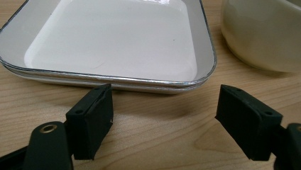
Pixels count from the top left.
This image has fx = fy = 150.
(1) I'd like the distance from the camera to pixel (125, 49).
Solution: approximately 13.5 cm
(2) From where this photo was taken, how far away is the cream bowl seen at (262, 32)?
Solution: approximately 11.0 cm
(3) I'm trying to tell which is farther from the camera, pixel (39, 100) or pixel (60, 39).
Solution: pixel (60, 39)
(4) Can you tell how far pixel (135, 70) is from the camera?
Solution: approximately 12.4 cm
(5) For this image, determine the depth of pixel (191, 149).
Solution: approximately 10.1 cm
(6) Pixel (114, 160) is how far from the camera?
Solution: approximately 9.3 cm
